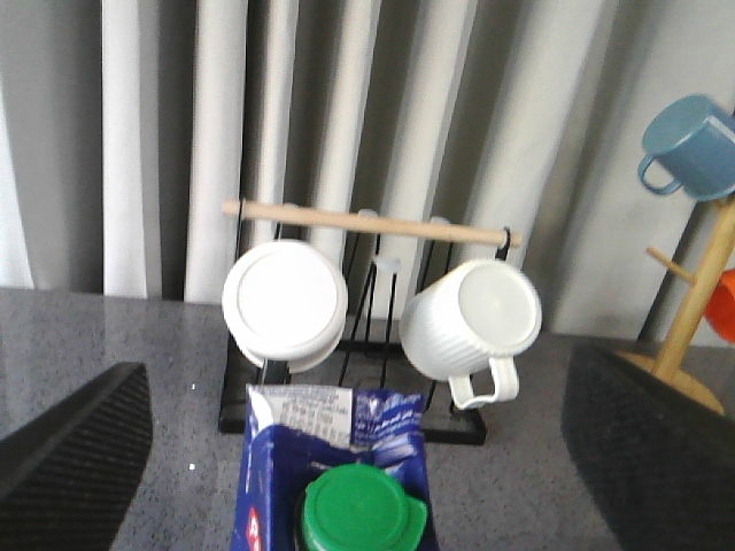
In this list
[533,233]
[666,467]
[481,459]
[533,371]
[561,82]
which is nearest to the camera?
[666,467]

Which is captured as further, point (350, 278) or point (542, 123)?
point (350, 278)

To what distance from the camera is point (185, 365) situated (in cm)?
52.2

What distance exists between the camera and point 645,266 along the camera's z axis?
66.5 centimetres

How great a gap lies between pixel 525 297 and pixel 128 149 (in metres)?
0.395

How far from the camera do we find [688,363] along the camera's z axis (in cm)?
65.3

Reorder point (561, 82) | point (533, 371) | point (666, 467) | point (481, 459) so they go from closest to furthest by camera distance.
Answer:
1. point (666, 467)
2. point (481, 459)
3. point (561, 82)
4. point (533, 371)

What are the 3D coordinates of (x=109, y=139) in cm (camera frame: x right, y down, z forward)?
(-24.9, -10.7, 54.6)

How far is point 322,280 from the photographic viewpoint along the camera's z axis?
15.54 inches

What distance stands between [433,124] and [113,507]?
523mm

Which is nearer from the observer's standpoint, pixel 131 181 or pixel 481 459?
pixel 481 459

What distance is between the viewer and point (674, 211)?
0.634 meters

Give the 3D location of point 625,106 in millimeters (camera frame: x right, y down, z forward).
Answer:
(271, -152, 597)

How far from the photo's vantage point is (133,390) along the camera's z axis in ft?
0.293

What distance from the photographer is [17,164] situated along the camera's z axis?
0.533 meters

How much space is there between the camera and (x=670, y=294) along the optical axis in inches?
26.80

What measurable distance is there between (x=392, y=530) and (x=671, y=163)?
45.3 centimetres

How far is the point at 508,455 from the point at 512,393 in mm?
111

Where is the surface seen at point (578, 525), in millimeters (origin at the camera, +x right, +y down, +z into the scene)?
(158, 206, 426)

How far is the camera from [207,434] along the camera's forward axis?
449mm

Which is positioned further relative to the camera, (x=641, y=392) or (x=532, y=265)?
(x=532, y=265)

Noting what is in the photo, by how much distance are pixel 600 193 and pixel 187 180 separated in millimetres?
452

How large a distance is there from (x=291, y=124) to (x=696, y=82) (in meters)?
0.416
